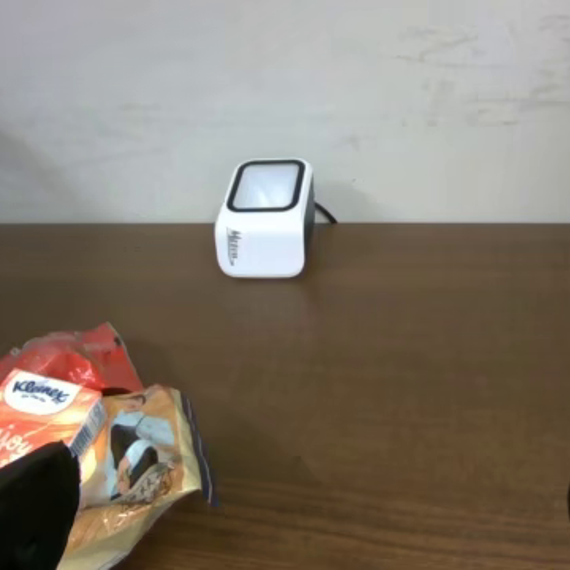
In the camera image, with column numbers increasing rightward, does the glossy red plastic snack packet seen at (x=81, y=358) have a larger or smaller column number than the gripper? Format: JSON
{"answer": "smaller"}
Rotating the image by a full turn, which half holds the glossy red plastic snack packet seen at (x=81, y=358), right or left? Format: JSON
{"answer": "left"}
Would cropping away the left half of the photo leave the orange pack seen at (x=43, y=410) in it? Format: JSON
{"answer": "no"}
